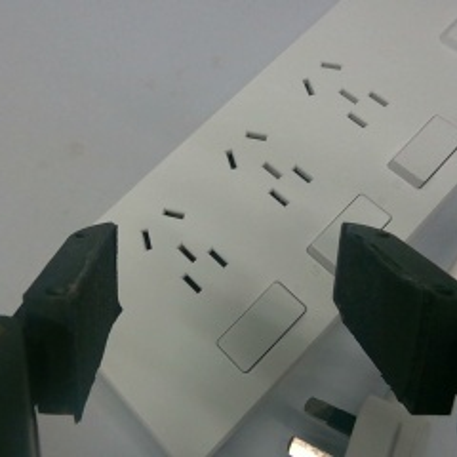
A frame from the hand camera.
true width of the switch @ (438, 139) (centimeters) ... 1.3
